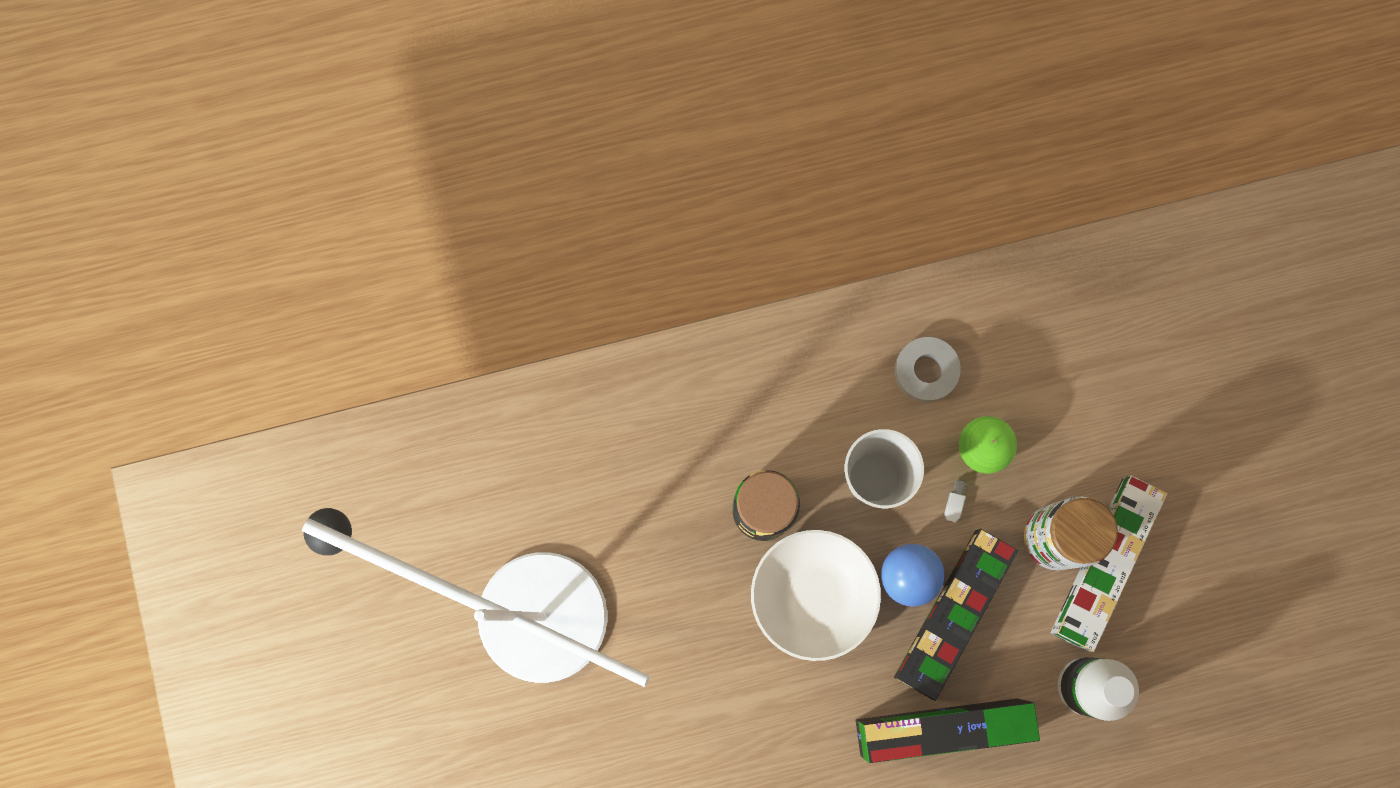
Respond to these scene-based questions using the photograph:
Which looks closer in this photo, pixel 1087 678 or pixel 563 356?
pixel 1087 678

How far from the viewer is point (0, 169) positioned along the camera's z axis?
2535 millimetres

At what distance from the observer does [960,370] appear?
1.744 meters

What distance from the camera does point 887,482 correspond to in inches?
68.58

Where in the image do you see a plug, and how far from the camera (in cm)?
(955,502), 173.1 cm

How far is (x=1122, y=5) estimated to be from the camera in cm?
257.1

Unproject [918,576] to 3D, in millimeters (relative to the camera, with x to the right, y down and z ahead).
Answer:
(229, 191, 1665)

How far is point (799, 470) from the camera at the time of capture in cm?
174.8

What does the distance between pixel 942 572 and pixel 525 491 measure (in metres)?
0.460

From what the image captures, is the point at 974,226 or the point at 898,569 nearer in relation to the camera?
the point at 898,569

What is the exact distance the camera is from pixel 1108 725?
170.9cm

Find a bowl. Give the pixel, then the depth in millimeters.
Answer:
(815, 595), 1725 millimeters

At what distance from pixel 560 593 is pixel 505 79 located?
111.8 centimetres

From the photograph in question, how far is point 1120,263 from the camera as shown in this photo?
1.780 metres

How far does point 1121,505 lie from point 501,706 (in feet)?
2.296

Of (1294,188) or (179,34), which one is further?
(179,34)

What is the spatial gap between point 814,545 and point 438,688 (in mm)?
434

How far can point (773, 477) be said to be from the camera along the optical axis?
162.5cm

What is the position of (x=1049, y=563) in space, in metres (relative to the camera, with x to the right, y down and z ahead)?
(0.369, 0.179, 1.679)
